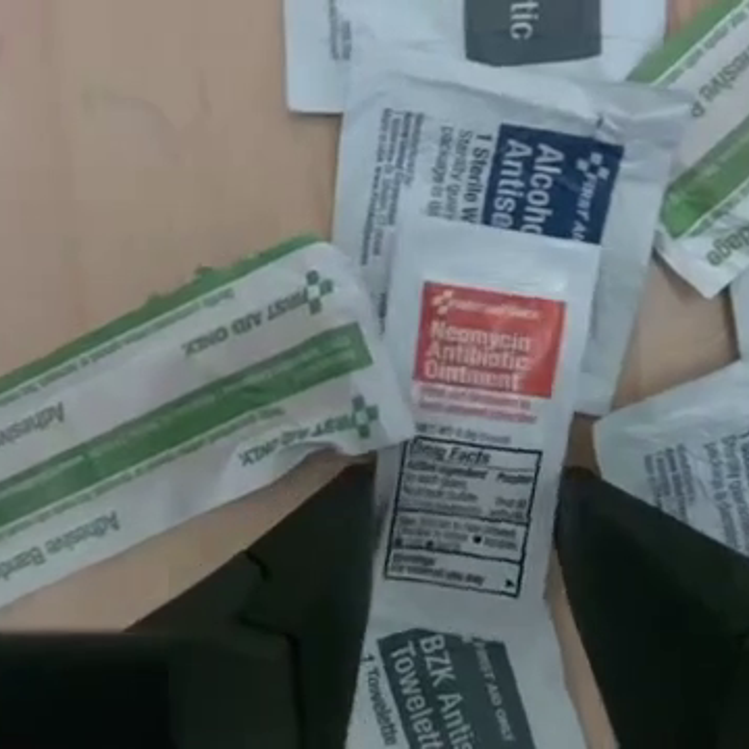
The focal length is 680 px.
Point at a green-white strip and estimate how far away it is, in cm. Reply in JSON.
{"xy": [329, 354], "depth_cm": 10.2}
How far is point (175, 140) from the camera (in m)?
0.10
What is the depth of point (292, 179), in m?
0.10
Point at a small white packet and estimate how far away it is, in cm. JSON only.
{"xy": [492, 146], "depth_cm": 9.7}
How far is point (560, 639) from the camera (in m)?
0.11
